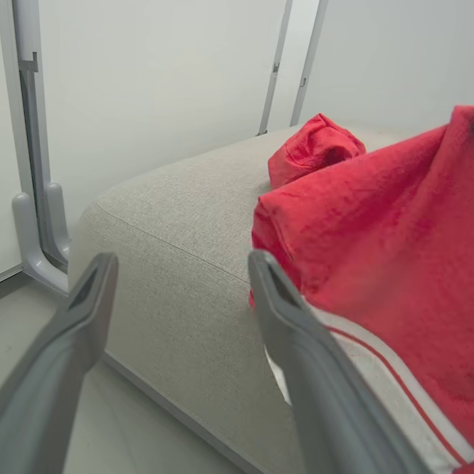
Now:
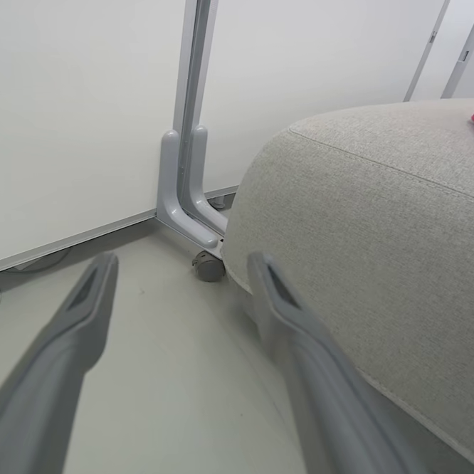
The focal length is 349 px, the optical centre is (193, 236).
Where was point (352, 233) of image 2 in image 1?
[135, 291]
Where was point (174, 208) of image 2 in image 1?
[38, 261]
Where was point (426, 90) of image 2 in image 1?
[278, 115]
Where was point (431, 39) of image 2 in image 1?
[275, 69]
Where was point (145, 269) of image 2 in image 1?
[15, 323]
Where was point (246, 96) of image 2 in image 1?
[96, 149]
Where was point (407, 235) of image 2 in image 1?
[165, 291]
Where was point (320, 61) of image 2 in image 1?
[167, 107]
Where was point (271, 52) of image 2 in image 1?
[112, 109]
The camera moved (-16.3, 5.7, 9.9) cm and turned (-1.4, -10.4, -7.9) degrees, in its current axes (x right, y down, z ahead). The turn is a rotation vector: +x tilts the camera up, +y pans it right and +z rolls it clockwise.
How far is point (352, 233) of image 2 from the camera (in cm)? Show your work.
Same point in image 1: (135, 291)
Lens distortion: small
Corrected for the turn = (135, 291) rotated by (1.4, 10.4, 7.9) degrees = (192, 278)
Parallax in x = 192 - 352 = -160 px
Pixels from centre = 192 - 193 = -1 px
Depth = (focal length * move right - pixels from centre * move ahead) / parallax = (349 * (-16.3) - (-1) * 9.9) / (-160) = (-5688.7 - (-9.9)) / (-160) = -5678.8 / (-160) = 35.5 cm
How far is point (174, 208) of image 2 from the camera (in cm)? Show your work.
Same point in image 1: (38, 261)
Lens distortion: small
Corrected for the turn = (38, 261) rotated by (1.4, 10.4, 7.9) degrees = (108, 235)
Parallax in x = 108 - 174 = -66 px
Pixels from centre = 108 - 193 = -85 px
Depth = (focal length * move right - pixels from centre * move ahead) / parallax = (349 * (-16.3) - (-85) * 9.9) / (-66) = (-5688.7 - (-841.5)) / (-66) = -4847.2 / (-66) = 73.4 cm
